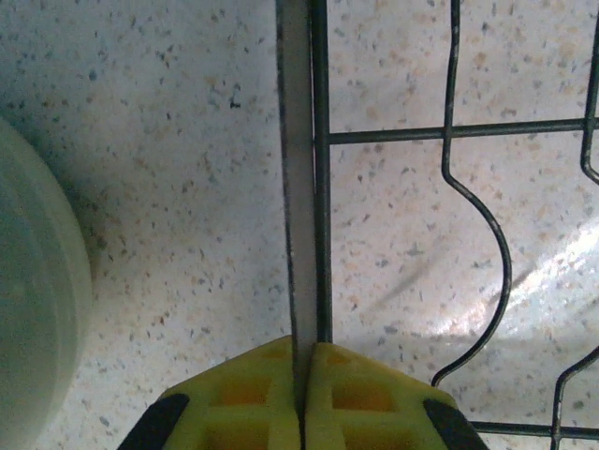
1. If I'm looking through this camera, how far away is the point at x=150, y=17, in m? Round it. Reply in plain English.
The z-distance from the camera to the point at x=150, y=17 is 0.12 meters.
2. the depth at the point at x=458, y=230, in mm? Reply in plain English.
In camera coordinates, the point at x=458, y=230 has a depth of 125 millimeters.
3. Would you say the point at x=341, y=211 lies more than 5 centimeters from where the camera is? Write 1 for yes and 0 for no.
1
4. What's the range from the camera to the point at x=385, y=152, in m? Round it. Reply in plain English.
From the viewpoint of this photo, the point at x=385, y=152 is 0.12 meters away.
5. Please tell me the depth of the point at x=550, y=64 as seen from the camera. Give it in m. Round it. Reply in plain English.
From where the picture was taken, the point at x=550, y=64 is about 0.11 meters away.
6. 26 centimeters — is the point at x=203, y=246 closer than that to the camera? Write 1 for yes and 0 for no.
1
